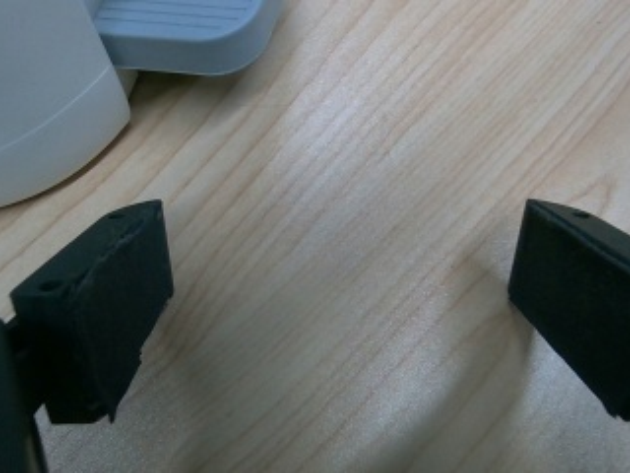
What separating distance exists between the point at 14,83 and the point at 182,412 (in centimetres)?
7.4

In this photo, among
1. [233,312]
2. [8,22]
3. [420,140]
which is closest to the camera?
[8,22]

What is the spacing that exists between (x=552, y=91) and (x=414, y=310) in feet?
0.27

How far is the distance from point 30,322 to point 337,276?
6.2cm

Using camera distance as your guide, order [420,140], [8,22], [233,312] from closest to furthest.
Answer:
[8,22]
[233,312]
[420,140]

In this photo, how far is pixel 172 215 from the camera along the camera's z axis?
0.357ft

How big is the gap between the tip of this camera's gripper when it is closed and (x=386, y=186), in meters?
0.02

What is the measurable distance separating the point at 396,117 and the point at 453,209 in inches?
1.27

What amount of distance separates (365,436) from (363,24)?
12.1 centimetres

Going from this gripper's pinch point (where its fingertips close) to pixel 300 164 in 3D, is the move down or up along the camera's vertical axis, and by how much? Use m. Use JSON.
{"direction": "up", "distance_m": 0.021}

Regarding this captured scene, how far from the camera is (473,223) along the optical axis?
109 mm

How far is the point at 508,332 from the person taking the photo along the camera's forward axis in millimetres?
98

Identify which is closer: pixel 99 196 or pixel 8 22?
pixel 8 22

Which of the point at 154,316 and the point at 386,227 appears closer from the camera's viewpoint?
the point at 154,316

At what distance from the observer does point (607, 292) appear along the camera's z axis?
0.07 meters

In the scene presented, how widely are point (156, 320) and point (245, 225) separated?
0.03 metres

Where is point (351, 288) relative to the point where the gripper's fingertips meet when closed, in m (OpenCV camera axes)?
(0.000, 0.010, -0.010)

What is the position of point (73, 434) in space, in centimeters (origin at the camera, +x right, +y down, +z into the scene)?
(-5.0, 4.1, 8.8)

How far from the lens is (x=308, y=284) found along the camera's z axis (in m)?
0.10

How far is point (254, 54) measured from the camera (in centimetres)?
10.0

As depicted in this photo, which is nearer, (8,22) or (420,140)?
(8,22)

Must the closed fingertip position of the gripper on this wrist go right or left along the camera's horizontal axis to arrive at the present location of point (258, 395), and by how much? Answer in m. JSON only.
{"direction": "left", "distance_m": 0.021}

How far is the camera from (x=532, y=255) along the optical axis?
0.286 feet

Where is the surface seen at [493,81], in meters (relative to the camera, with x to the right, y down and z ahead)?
(0.054, -0.047, 0.129)

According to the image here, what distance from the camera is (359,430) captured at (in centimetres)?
8.9

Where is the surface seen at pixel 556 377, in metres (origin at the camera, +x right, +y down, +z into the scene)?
(0.053, 0.031, 0.094)

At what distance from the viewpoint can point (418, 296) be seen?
101 mm
